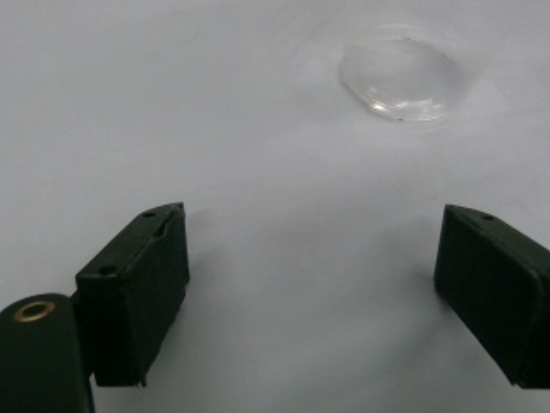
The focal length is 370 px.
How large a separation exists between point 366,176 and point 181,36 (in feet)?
0.330

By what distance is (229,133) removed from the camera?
0.435ft

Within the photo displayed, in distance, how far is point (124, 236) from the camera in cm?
7.4

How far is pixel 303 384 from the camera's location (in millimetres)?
92

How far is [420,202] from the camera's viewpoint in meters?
0.118

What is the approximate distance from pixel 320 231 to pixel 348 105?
54 millimetres

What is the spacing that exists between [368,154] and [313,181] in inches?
0.89

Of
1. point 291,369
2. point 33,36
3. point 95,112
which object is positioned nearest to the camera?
point 291,369

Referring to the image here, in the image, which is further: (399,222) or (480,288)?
(399,222)

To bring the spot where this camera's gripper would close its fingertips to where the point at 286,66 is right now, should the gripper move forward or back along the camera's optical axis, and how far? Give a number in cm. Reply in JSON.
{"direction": "forward", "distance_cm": 3.6}

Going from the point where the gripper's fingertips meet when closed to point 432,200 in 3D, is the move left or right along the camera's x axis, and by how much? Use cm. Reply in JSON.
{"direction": "right", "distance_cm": 4.0}

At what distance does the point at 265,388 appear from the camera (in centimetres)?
9.2

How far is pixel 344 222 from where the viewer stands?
0.115m

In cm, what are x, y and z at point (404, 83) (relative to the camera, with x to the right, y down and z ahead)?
(5.1, -4.8, 14.5)

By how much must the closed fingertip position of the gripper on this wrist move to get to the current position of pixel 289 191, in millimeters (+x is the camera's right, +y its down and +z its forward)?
(-5, -12, 7)

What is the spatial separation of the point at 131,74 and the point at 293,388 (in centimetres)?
12.7

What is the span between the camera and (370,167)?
0.410 ft

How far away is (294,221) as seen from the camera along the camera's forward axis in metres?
0.115

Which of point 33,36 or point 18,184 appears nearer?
point 18,184

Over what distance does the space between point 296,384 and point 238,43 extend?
5.16 inches

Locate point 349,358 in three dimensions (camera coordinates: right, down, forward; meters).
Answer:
(0.019, 0.039, 0.095)

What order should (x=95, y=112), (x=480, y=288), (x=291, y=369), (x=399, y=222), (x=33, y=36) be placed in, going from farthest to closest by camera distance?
(x=33, y=36), (x=95, y=112), (x=399, y=222), (x=291, y=369), (x=480, y=288)

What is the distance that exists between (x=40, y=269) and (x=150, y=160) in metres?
0.046

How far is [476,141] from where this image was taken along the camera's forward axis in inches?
5.14

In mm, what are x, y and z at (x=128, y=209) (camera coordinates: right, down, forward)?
(-46, 1, 117)

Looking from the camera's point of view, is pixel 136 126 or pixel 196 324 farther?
pixel 136 126

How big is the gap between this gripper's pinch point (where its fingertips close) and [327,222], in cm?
0.7
